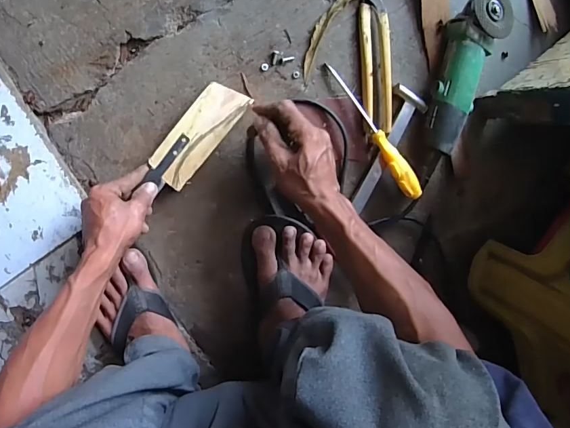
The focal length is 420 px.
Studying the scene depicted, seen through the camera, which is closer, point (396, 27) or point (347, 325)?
point (347, 325)

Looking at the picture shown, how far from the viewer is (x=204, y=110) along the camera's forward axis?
505mm

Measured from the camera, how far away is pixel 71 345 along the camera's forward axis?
373mm

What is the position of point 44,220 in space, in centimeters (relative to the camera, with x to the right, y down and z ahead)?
(-32.9, 1.0, 50.5)

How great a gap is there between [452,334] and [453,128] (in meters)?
0.291

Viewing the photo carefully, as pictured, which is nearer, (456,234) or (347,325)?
(347,325)

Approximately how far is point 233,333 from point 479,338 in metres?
0.439

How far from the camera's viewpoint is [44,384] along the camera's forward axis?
33.3 centimetres

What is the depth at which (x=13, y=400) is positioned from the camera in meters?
0.306

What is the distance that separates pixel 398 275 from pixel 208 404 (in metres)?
0.252

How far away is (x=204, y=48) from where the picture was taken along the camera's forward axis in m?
0.510

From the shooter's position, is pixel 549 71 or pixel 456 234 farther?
pixel 456 234

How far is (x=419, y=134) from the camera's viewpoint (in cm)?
58.6

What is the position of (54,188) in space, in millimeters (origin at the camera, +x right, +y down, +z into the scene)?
(-309, -35, 501)

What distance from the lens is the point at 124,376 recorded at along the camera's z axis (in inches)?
14.13

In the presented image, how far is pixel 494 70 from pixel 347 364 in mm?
574

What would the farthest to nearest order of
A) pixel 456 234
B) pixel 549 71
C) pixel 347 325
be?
1. pixel 456 234
2. pixel 549 71
3. pixel 347 325

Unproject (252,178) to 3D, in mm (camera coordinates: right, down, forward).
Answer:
(-44, -49, 568)

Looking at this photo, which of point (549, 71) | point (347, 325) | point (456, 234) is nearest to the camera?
point (347, 325)

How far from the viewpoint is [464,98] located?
1.771ft

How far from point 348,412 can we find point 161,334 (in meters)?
0.368

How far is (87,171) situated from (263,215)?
25.2cm

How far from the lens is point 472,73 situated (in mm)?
532
